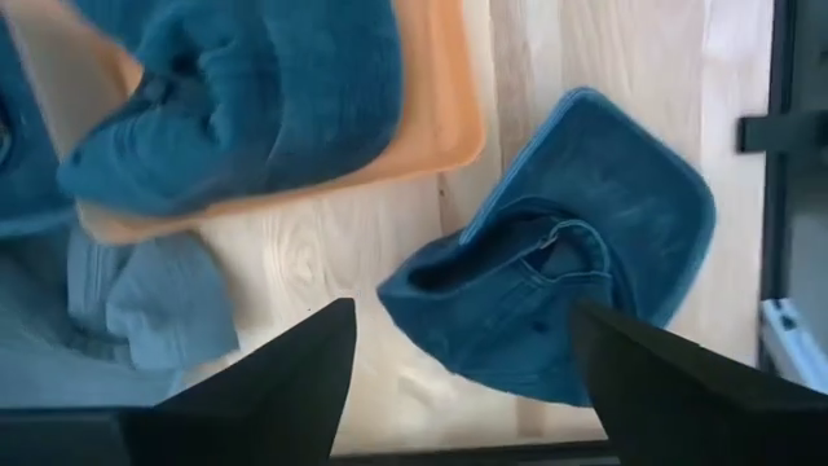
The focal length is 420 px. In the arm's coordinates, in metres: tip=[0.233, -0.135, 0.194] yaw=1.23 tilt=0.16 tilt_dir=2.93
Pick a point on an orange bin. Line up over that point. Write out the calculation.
Orange bin: at (448, 104)
Going straight down, the gripper lands at: (437, 212)
Offset right in the image ≈ 0.007 m
Offset up in the image ≈ 0.077 m
Image right, in the arm's axes = (cos(yaw), sin(yaw)) = (cos(1.23), sin(1.23)) = (0.334, 0.942)
Image up, in the arm's axes = (-sin(yaw), cos(yaw)) = (-0.942, 0.334)
Move = offset right · image right + offset up · image up = 0.007 · (0.334, 0.942) + 0.077 · (-0.942, 0.334) = (-0.070, 0.032) m
New position = tip + move = (0.233, -0.135) + (-0.070, 0.032) = (0.163, -0.103) m
Length of the move = √((-0.070)² + 0.032²) = 0.077 m
Already lined up (within 0.02 m)? 0.077 ≥ 0.02, so no
